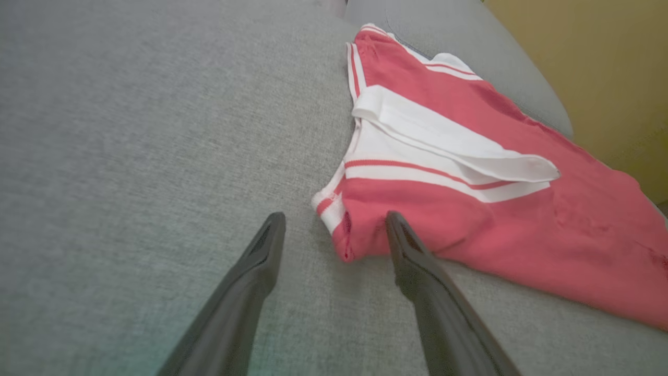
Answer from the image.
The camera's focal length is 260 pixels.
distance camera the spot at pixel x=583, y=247 177 millimetres
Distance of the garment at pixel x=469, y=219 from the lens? 131 millimetres
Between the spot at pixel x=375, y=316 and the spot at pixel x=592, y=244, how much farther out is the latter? 73 millimetres
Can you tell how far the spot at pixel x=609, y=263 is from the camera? 184 millimetres
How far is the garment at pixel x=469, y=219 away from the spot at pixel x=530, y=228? 66 millimetres
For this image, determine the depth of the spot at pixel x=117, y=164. 100 millimetres
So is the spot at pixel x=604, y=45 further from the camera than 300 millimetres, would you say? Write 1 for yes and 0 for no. 1
